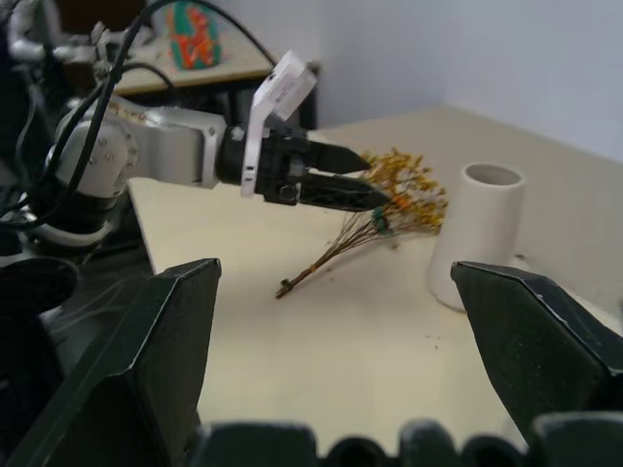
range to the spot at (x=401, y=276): 443 millimetres
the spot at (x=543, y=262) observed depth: 461 millimetres
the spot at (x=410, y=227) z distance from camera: 515 millimetres
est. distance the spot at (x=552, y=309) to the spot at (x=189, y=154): 285 millimetres
